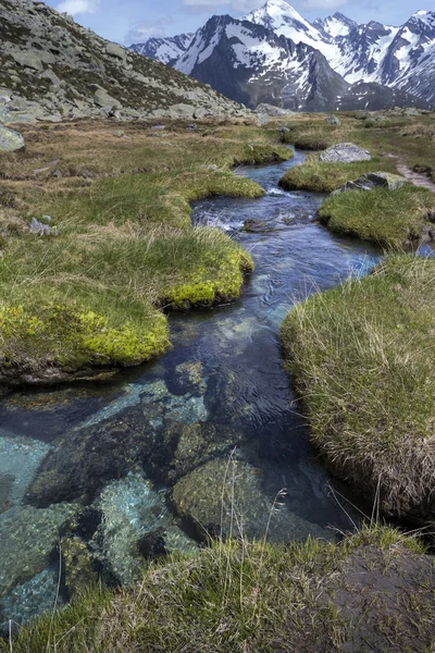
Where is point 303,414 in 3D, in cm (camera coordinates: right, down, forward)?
(170, 173, 796)

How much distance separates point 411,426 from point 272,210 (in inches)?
762

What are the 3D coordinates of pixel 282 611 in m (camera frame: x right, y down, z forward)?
(0.64, 2.79, 3.97)

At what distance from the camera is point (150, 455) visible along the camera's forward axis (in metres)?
7.02

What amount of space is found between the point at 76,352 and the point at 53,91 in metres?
86.8

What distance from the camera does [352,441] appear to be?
21.3 ft

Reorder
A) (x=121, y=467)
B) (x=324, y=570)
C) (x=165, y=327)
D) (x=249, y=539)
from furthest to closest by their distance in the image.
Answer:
(x=165, y=327) → (x=121, y=467) → (x=249, y=539) → (x=324, y=570)

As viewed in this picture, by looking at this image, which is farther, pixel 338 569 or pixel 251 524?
pixel 251 524

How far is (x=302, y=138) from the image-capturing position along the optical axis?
2020 inches

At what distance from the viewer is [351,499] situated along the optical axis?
6.35 metres

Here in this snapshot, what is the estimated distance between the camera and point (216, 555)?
15.1ft

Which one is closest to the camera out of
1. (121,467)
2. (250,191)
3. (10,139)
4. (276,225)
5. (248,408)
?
(121,467)

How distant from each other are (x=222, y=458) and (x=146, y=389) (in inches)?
105

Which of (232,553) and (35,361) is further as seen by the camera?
(35,361)

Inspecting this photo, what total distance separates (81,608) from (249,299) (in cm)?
1008

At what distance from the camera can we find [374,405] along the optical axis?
6.63 m

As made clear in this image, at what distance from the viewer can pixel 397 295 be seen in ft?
35.1

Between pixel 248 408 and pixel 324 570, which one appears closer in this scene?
pixel 324 570

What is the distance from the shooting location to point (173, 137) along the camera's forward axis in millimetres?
49656

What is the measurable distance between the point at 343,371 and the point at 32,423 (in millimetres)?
6093

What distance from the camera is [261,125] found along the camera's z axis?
234ft

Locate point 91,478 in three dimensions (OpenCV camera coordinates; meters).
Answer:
(-2.04, 2.47, 6.57)

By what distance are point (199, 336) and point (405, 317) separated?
16.9 ft
